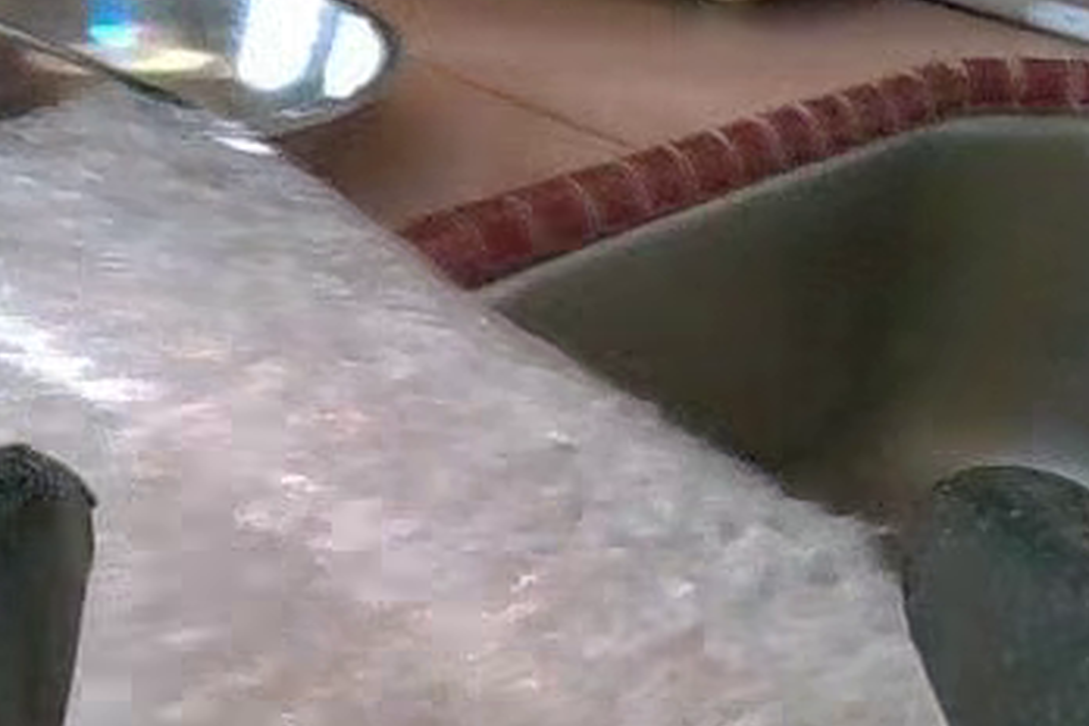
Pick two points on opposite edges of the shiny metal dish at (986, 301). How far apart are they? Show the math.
Real size ≈ 12.9 cm
Edges: (935, 480), (1040, 119)
Size in pixels = √((1040 − 935)² + (480 − 119)²) = 376 px
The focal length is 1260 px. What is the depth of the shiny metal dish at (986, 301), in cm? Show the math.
Depth = focal length × real size / size in pixels = 1260 × 12.9 / 376 = 43.2 cm
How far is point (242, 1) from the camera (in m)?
0.37
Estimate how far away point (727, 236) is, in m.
0.36
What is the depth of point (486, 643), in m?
0.15
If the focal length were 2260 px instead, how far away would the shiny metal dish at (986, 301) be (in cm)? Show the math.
Depth = focal length × real size / size in pixels = 2260 × 12.9 / 376 = 77.5 cm
